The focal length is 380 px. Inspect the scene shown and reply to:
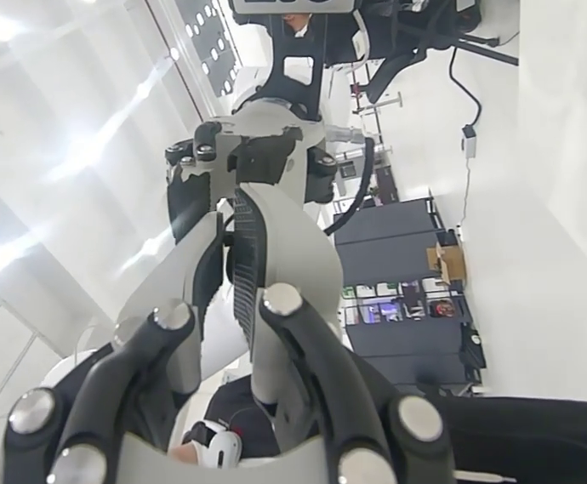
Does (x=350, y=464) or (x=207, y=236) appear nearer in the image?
(x=350, y=464)

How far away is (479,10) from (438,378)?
393.0 centimetres

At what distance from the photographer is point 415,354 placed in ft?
16.321

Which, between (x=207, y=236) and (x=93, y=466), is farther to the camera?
(x=207, y=236)

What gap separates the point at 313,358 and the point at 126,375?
0.120 feet

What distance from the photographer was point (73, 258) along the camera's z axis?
4532 millimetres

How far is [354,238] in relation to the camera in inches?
191.32

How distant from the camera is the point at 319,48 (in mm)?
226

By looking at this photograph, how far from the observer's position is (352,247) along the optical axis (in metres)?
4.868

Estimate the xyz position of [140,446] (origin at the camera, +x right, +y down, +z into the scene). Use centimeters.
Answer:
(-2.6, 3.4, 6.3)

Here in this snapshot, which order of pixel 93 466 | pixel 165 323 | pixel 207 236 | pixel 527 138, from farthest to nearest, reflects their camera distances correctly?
1. pixel 527 138
2. pixel 207 236
3. pixel 165 323
4. pixel 93 466

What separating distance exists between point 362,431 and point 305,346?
0.70 inches

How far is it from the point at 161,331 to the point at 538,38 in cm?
38.5

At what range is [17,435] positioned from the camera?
0.061 metres

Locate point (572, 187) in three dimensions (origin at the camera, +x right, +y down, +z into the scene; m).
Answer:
(0.209, -0.045, 0.335)

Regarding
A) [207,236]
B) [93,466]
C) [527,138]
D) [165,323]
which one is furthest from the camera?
[527,138]

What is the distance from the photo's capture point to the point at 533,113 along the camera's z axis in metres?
0.369

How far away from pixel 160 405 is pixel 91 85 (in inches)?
233.23

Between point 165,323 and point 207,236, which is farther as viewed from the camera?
point 207,236

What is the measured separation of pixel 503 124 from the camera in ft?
8.544

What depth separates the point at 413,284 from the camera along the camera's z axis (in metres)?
4.879

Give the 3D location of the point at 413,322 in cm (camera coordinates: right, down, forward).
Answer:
(134.8, 92.3, 491.5)

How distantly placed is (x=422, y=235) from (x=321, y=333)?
4.929m
